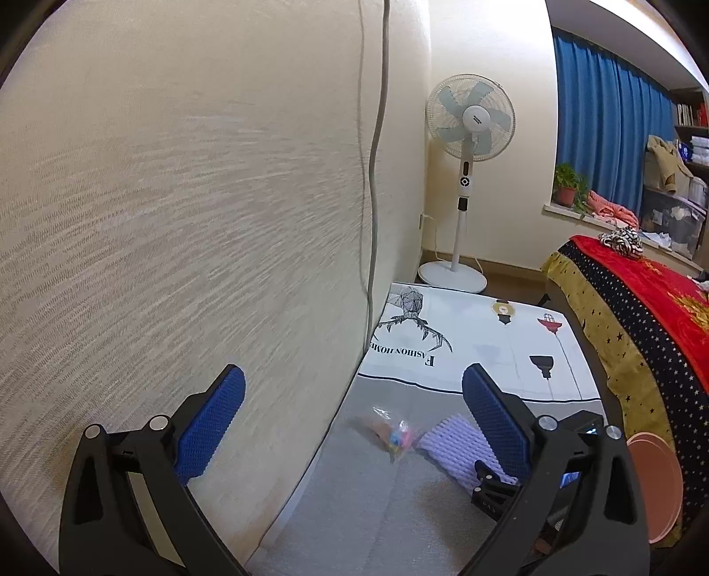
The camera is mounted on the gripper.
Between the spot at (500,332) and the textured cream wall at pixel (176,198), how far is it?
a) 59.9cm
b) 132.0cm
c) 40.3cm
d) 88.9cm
a) 59.9cm

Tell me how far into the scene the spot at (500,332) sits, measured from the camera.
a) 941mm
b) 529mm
b) 529mm

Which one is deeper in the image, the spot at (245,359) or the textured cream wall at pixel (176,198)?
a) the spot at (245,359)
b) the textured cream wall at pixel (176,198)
a) the spot at (245,359)

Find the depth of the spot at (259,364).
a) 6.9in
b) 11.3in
a) 6.9in

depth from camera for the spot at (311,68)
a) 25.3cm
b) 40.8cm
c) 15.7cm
c) 15.7cm

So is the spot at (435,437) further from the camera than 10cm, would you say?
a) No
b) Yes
b) Yes

